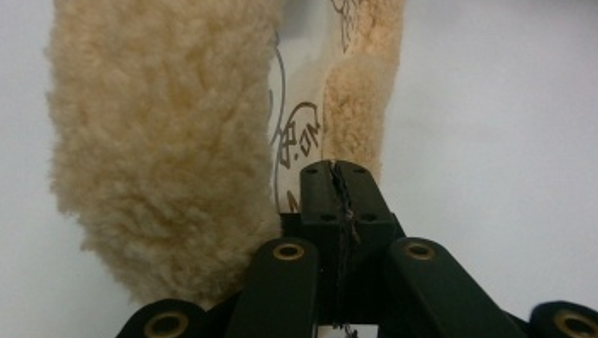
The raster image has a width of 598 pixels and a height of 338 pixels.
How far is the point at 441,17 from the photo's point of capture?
23.1cm

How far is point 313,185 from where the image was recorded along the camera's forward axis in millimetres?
103

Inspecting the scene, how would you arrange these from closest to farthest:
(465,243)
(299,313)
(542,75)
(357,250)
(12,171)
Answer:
1. (299,313)
2. (357,250)
3. (465,243)
4. (12,171)
5. (542,75)

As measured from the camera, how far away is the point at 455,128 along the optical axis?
18.6 cm

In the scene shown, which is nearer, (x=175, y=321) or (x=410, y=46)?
(x=175, y=321)

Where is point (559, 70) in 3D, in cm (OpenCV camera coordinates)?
(14.4, -5.4, 20.6)

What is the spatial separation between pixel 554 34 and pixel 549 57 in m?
0.021

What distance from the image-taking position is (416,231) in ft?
0.519

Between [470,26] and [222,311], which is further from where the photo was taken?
[470,26]

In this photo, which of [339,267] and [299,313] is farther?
[339,267]

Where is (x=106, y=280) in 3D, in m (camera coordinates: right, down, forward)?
(-0.079, 0.046, 0.149)

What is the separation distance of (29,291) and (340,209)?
13.8cm

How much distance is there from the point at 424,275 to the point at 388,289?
0.50 inches

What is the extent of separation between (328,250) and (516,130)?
5.89 inches

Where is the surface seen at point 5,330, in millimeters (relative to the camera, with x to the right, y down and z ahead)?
(-113, 63, 140)

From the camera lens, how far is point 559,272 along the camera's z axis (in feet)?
0.485

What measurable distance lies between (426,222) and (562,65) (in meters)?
0.132

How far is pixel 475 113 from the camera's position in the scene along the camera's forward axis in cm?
19.1

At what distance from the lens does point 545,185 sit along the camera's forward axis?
16.9 cm

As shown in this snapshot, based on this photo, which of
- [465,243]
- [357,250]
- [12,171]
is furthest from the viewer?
[12,171]

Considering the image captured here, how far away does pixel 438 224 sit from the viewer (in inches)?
6.28

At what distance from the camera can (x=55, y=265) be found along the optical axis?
0.502ft

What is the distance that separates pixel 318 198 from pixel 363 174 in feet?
0.073
